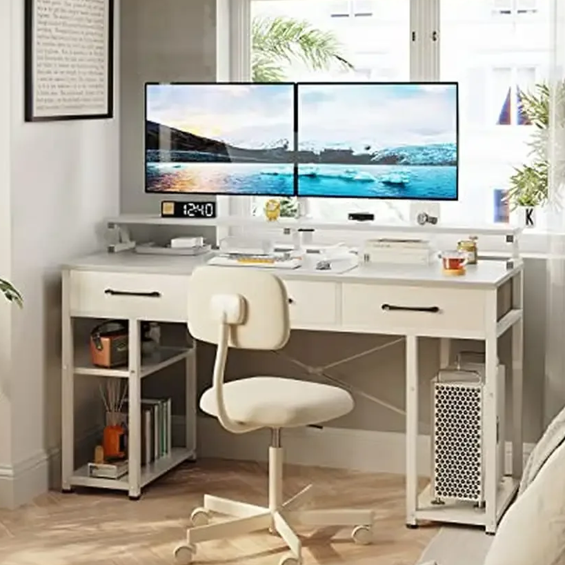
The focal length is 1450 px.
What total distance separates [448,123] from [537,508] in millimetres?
2019

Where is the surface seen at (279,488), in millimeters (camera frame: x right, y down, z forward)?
(-9, 638, 4497)

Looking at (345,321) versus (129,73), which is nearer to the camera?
(345,321)

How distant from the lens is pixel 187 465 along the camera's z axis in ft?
18.0

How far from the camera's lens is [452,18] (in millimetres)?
5293

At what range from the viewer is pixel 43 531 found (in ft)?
15.3

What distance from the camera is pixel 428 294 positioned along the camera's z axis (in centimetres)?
456

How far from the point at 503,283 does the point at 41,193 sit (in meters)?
1.61

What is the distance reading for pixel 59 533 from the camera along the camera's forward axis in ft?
15.2

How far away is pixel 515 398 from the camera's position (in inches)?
199

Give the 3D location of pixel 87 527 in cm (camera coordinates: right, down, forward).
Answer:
(-63, 80, 471)

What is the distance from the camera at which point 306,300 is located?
4717 mm

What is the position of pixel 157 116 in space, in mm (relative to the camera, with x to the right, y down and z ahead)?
(-457, -605, 5278)

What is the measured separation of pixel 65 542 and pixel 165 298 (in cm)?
89

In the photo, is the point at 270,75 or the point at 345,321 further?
the point at 270,75

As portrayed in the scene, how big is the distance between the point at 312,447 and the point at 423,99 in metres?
1.42

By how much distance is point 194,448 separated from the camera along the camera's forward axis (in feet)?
18.2

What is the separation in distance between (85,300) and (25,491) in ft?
2.25

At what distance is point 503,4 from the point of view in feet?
17.2

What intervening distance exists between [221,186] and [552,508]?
7.89 ft
